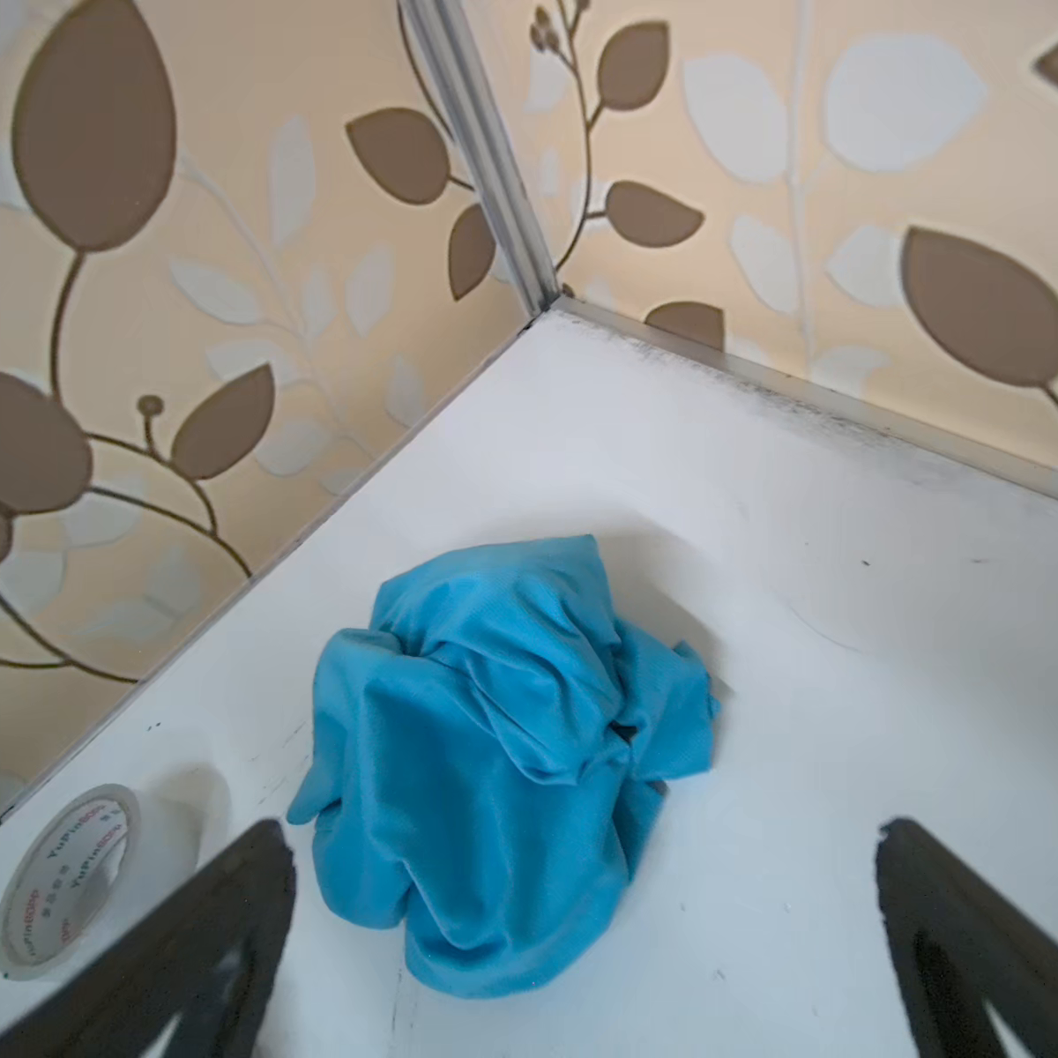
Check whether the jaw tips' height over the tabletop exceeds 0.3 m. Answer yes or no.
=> no
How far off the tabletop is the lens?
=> The camera is at 0.344 m.
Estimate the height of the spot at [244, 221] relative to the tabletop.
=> Its height is 0.180 m.
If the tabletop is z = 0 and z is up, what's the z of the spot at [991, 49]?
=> Its height is 0.204 m.
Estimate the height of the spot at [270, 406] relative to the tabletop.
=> It's 0.053 m up.
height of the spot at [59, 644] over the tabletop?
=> Its height is 0.020 m.
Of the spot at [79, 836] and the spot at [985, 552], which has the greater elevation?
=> It's the spot at [79, 836].
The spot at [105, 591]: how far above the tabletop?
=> Its height is 0.028 m.
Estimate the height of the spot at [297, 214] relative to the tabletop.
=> Its height is 0.162 m.
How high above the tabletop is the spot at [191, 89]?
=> It's 0.263 m up.
